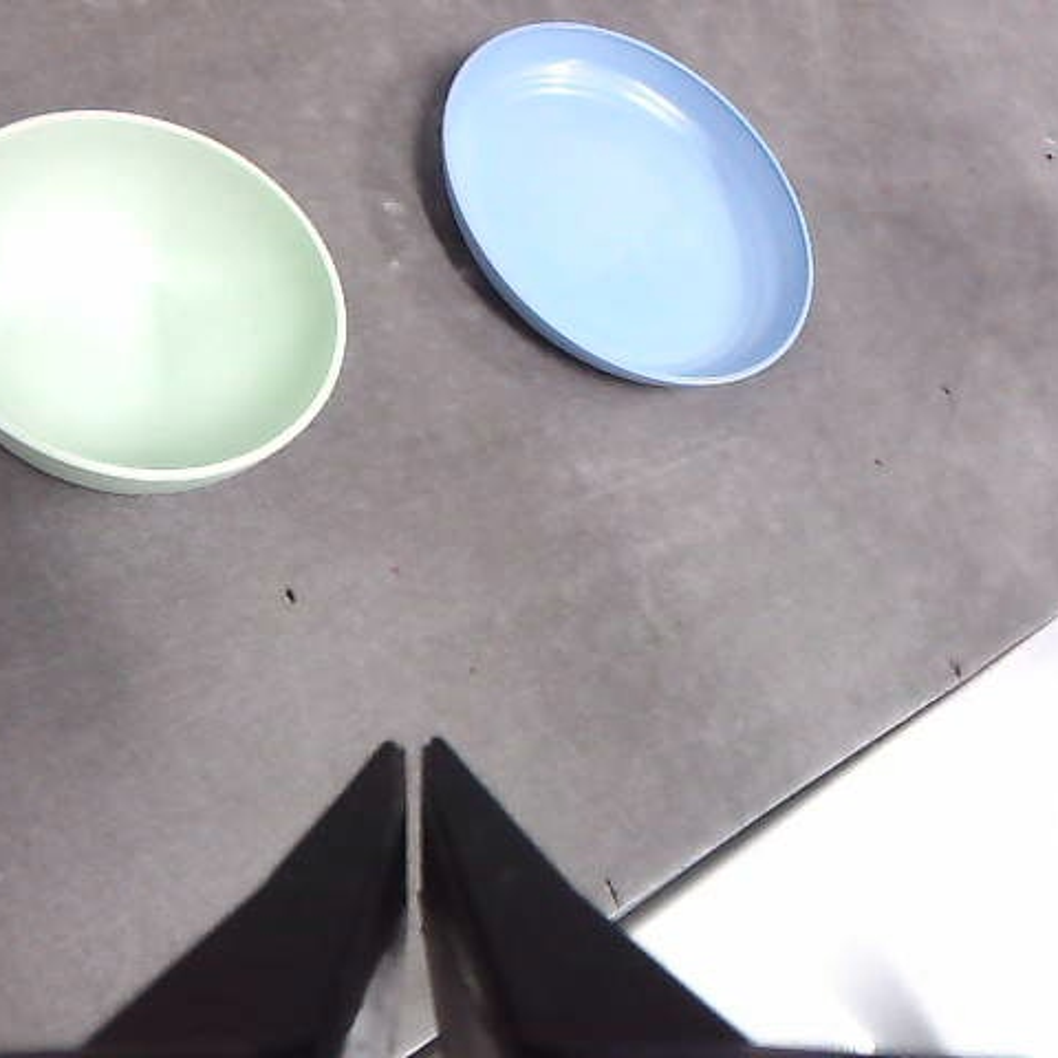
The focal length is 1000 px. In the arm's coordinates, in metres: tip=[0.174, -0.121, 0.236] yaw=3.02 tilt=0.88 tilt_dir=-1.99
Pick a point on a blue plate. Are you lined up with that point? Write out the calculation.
Blue plate: at (627, 210)
Spot straight below the gripper: (183, 932)
Error right in the picture ≈ 0.181 m
Error up in the picture ≈ 0.335 m
Picture right, in the arm's axes = (cos(yaw), sin(yaw)) = (cos(3.02), sin(3.02)) = (-0.993, 0.121)
Picture up, in the arm's axes = (-sin(yaw), cos(yaw)) = (-0.121, -0.993)
Move = error right × picture right + error up × picture up = 0.181 × (-0.993, 0.121) + 0.335 × (-0.121, -0.993) = (-0.220, -0.311) m
Target = tip + move = (0.174, -0.121) + (-0.220, -0.311) = (-0.046, -0.432) m
Distance to move = √((-0.220)² + (-0.311)²) = 0.381 m
Lined up (within 0.02 m)? 0.381 ≥ 0.02, so no
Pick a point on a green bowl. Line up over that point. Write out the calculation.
Green bowl: at (126, 303)
Spot straight below the gripper: (183, 932)
Error right in the picture ≈ -0.045 m
Error up in the picture ≈ 0.212 m
Picture right, in the arm's axes = (cos(yaw), sin(yaw)) = (cos(3.02), sin(3.02)) = (-0.993, 0.121)
Picture up, in the arm's axes = (-sin(yaw), cos(yaw)) = (-0.121, -0.993)
Move = error right × picture right + error up × picture up = -0.045 × (-0.993, 0.121) + 0.212 × (-0.121, -0.993) = (0.019, -0.216) m
Target = tip + move = (0.174, -0.121) + (0.019, -0.216) = (0.193, -0.337) m
Distance to move = √(0.019² + (-0.216)²) = 0.217 m
Lined up before moving (within 0.02 m)? 0.217 ≥ 0.02, so no
